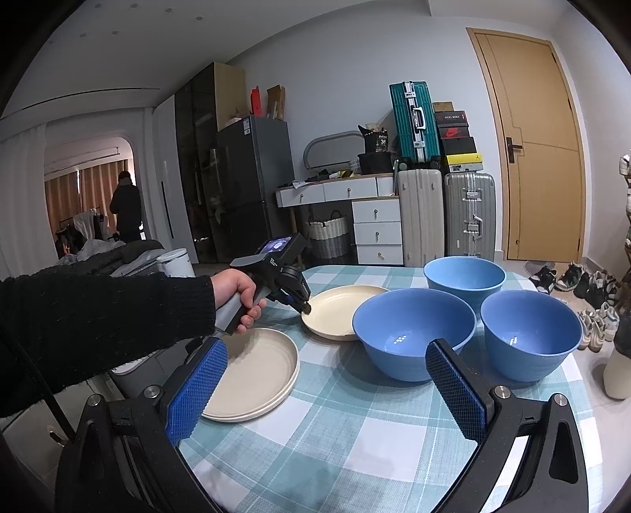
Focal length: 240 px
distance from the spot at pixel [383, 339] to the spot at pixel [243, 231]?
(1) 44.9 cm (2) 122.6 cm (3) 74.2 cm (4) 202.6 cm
4
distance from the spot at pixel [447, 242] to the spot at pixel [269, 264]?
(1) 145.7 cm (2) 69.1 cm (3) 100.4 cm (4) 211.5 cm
1
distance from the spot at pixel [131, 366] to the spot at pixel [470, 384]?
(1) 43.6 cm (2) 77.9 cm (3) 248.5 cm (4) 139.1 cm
2
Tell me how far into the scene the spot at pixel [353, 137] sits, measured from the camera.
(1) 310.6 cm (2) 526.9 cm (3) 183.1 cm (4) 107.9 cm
3
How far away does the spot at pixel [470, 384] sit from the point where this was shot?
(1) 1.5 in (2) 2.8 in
2
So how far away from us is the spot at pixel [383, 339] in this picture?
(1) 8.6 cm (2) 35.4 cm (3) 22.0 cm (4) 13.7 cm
2
